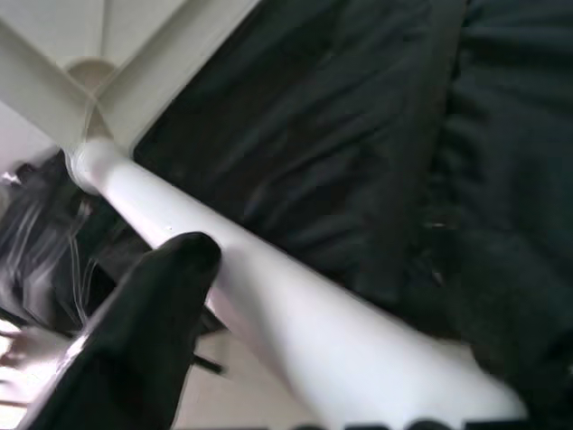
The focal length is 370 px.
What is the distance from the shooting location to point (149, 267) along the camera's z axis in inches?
2.94

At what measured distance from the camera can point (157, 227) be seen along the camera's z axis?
0.473ft

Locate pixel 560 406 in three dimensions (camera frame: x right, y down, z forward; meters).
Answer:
(0.049, 0.034, 0.066)

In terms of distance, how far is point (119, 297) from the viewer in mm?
68

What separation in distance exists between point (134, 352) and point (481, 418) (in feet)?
0.200

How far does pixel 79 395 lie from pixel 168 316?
0.062ft

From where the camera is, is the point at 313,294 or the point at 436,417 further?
the point at 313,294

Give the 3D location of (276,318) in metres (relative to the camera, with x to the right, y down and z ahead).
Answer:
(-0.003, 0.025, 0.089)

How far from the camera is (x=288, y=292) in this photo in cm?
9.2

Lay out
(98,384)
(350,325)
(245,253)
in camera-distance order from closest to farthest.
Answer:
(98,384) → (350,325) → (245,253)

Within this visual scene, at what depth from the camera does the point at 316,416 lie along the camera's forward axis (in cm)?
7.6

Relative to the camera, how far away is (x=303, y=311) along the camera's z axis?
0.286 feet

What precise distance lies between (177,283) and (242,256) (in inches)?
1.25

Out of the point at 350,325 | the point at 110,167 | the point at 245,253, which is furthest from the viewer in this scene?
the point at 110,167

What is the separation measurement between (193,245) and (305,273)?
0.031 metres

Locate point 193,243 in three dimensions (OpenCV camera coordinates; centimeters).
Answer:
(-2.2, 0.7, 8.6)

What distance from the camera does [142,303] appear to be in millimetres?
66

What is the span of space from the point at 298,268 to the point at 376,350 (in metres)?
0.032

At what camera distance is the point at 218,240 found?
0.369 ft

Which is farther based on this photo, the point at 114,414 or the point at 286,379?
the point at 286,379

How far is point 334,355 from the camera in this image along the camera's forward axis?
7.8cm

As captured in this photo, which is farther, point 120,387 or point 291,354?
point 291,354

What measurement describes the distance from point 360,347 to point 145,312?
0.144 feet
